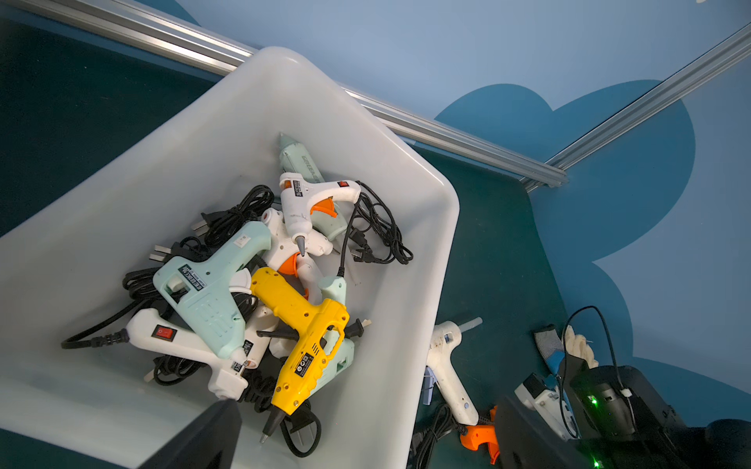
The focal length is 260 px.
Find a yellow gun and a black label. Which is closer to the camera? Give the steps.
Yellow gun: at (311, 319), depth ≈ 26.6 cm
Black label: at (186, 271), depth ≈ 23.6 cm
Depths: 23.6 < 26.6
Closer: black label
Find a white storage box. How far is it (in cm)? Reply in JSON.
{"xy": [76, 398], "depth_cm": 16.1}
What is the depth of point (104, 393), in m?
0.19
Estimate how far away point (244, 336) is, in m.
0.26
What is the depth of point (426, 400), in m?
0.38
